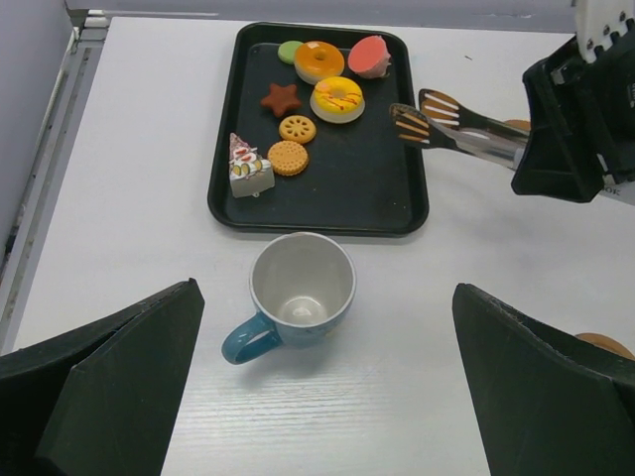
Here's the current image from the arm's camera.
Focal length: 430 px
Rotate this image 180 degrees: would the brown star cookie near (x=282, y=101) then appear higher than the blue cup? no
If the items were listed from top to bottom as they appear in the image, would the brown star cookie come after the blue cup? no
